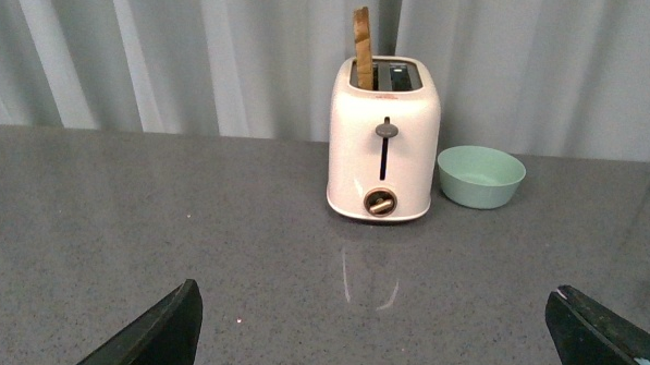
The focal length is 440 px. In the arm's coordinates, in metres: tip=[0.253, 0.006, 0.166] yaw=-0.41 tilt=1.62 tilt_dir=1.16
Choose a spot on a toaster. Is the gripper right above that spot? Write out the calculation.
Toaster: pixel (383, 126)
Where the gripper would land: below the image
Offset right in the image ~ 0.051 m
Offset up in the image ~ 0.369 m
Image right, in the arm's axes = (cos(yaw), sin(yaw)) = (cos(-0.41), sin(-0.41)) = (0.917, -0.399)
Image up, in the arm's axes = (-sin(yaw), cos(yaw)) = (0.399, 0.917)
Move = offset right * image right + offset up * image up = 0.051 * (0.917, -0.399) + 0.369 * (0.399, 0.917) = (0.194, 0.318) m
Target = tip + move = (0.253, 0.006) + (0.194, 0.318) = (0.447, 0.324) m
Distance to move = sqrt(0.194**2 + 0.318**2) = 0.373 m
Lined up (within 0.02 m)? 0.373 >= 0.02, so no
